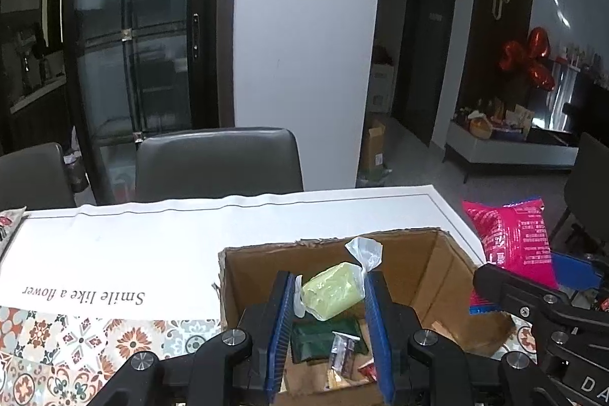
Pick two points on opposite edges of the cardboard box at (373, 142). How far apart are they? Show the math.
Actual size: about 26.7 cm
Opposite edges: (371, 170), (375, 119)
Size in the image = sqrt((375 - 371)^2 + (170 - 119)^2) = 51 px
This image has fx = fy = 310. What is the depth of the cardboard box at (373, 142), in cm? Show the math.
Distance = focal length * actual size / size in the image = 310 * 26.7 / 51 = 162.3 cm
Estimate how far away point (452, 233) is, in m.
0.566
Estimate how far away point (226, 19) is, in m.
1.028
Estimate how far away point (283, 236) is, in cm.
52.9
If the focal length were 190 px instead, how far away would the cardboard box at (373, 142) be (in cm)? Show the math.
Distance = focal length * actual size / size in the image = 190 * 26.7 / 51 = 99.5 cm
